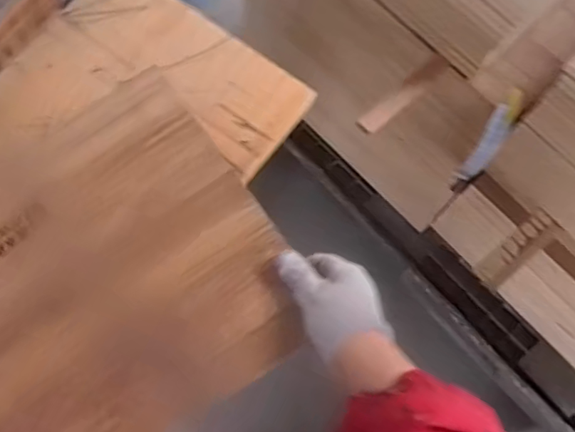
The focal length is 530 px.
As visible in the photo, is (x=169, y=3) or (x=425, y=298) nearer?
(x=169, y=3)

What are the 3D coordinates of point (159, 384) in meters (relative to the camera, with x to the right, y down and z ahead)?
(-0.119, 0.156, 0.468)

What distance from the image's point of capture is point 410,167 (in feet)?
4.030

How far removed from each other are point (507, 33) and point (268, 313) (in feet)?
1.670

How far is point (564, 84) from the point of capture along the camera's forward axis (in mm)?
718

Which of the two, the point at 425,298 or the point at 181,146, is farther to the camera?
the point at 425,298

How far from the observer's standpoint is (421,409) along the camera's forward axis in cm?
35.6

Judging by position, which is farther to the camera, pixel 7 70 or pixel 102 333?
pixel 7 70

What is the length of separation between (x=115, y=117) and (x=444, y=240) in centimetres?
88.3

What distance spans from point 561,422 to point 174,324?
1.039 m

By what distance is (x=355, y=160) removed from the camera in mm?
1290

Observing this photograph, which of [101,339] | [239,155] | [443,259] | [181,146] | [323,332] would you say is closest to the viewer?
[323,332]

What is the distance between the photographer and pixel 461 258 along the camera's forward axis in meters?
1.237

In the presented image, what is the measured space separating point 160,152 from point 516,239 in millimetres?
605

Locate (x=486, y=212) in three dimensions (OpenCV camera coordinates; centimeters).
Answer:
(42.1, -0.1, 118.9)

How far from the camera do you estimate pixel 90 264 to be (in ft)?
1.676

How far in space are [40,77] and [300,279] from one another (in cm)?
40.5

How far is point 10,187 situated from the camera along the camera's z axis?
0.557 m

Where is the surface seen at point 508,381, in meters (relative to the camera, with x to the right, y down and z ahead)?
(0.497, 0.379, 1.219)

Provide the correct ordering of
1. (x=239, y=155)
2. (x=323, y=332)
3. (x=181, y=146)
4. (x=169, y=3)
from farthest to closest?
1. (x=169, y=3)
2. (x=239, y=155)
3. (x=181, y=146)
4. (x=323, y=332)

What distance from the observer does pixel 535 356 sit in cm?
119.1

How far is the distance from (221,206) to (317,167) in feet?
2.717

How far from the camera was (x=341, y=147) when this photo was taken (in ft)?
4.241
